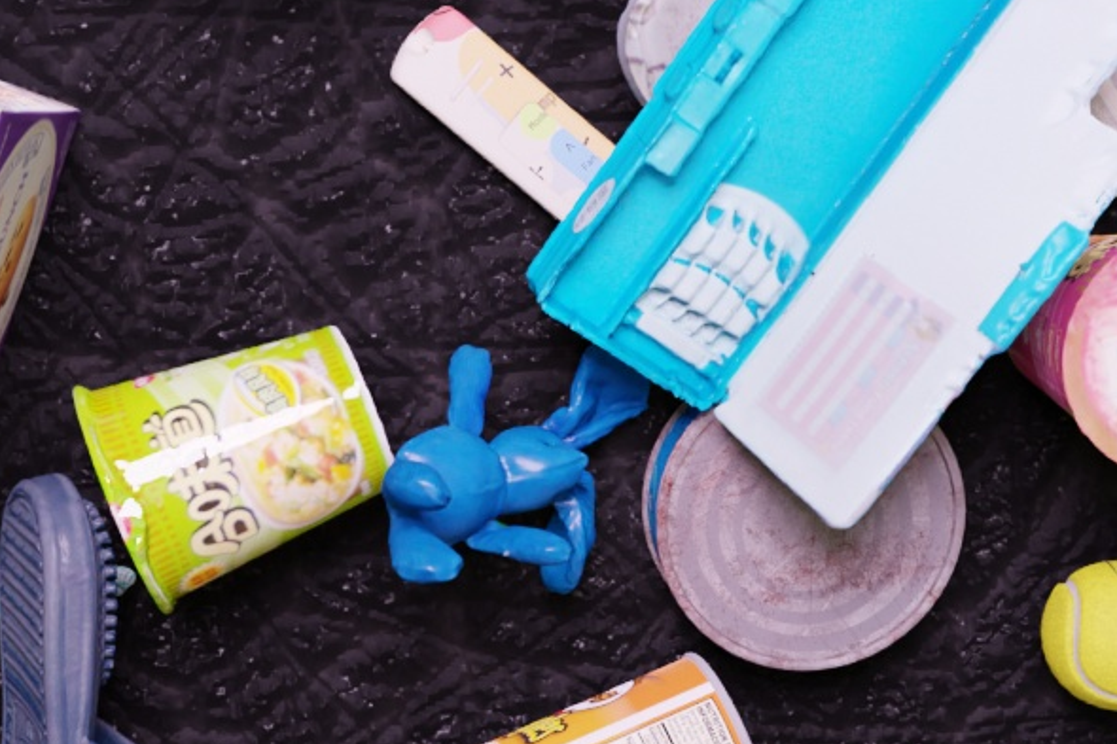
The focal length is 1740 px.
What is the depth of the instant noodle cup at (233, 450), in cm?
70.2
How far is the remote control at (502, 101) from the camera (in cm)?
71.5
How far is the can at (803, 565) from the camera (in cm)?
74.2
